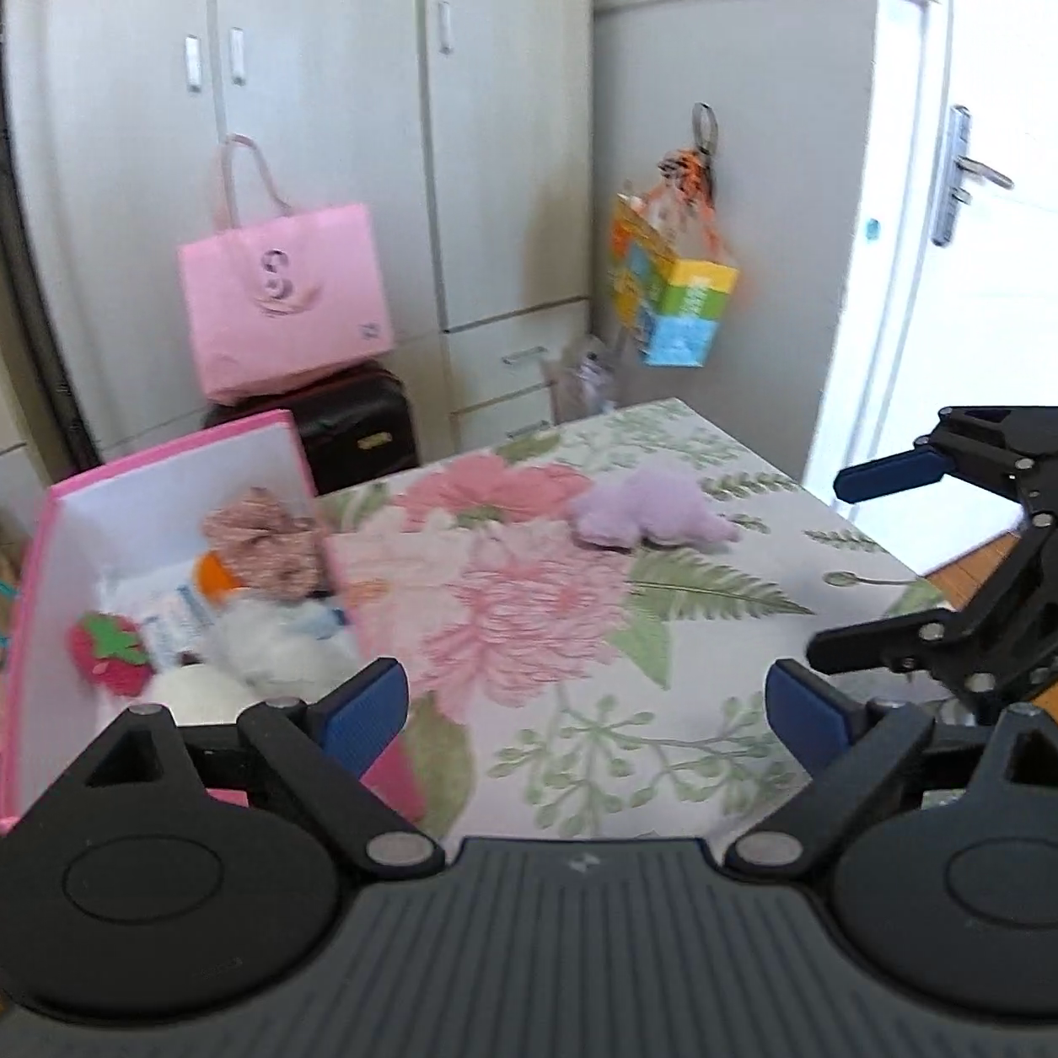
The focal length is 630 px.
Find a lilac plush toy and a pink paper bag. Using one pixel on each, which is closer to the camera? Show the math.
Lilac plush toy: at (650, 504), depth ≈ 46.3 cm
Pink paper bag: at (285, 298), depth ≈ 84.5 cm
Comparison: 46.3 < 84.5
Answer: lilac plush toy
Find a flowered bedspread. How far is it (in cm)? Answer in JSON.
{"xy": [584, 690], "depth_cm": 37.4}
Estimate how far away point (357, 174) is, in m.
0.898
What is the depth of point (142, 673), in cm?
33.5
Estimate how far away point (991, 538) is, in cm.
147.3
